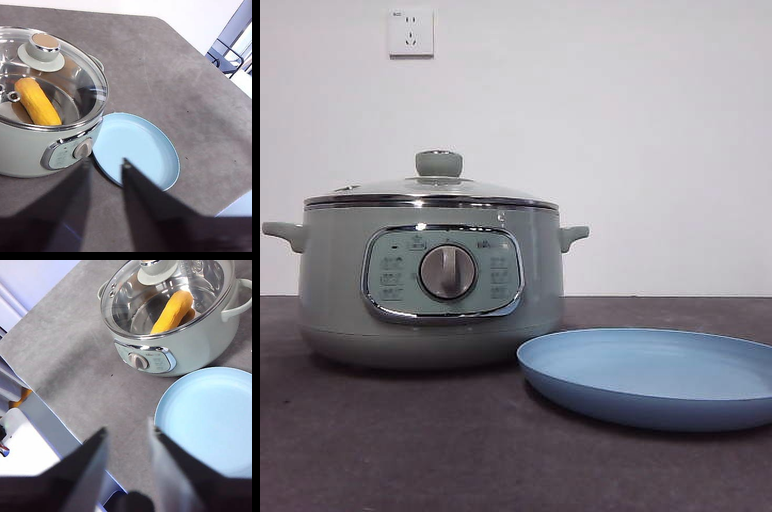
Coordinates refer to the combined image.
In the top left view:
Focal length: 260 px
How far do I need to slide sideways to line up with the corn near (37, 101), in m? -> left: 0.116
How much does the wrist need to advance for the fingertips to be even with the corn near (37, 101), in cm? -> 30.7
